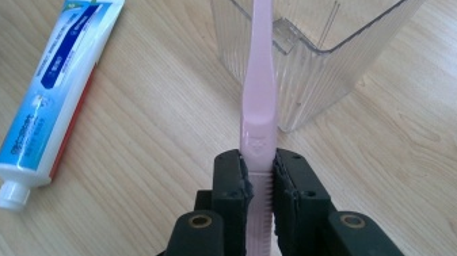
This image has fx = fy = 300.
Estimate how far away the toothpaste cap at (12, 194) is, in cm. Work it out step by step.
Actual size ≈ 1.8 cm
Opposite edges: (8, 209), (17, 183)
Apparent size = √((17 - 8)² + (209 - 183)²) = 28 px
Distance from the camera = focal length · actual size / apparent size = 300 · 1.8 / 28 = 19.3 cm
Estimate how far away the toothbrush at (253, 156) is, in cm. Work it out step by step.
Actual size ≈ 1.0 cm
Opposite edges: (242, 156), (272, 157)
Apparent size = √((272 - 242)² + (157 - 156)²) = 30 px
Distance from the camera = focal length · actual size / apparent size = 300 · 1.0 / 30 = 10.0 cm
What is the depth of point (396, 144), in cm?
23.5
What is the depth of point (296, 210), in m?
0.077
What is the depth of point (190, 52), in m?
0.270
